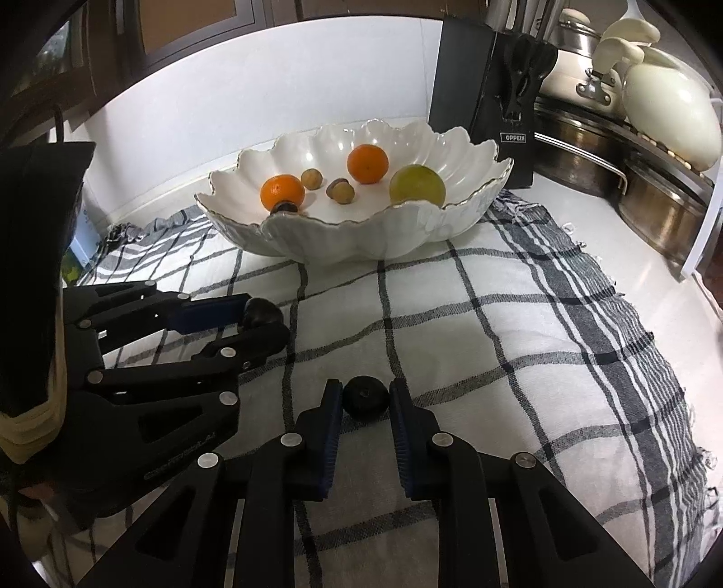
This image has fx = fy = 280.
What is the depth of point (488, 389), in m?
0.133
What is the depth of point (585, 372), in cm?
12.8
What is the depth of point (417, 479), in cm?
6.7
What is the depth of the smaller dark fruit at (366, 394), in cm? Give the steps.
Physical size: about 2.2 cm
Endpoints: (366, 375), (366, 422)
Apparent size = 422 - 375 = 47 px
Distance from the camera = focal length * physical size / apparent size = 280 * 2.2 / 47 = 13.1 cm
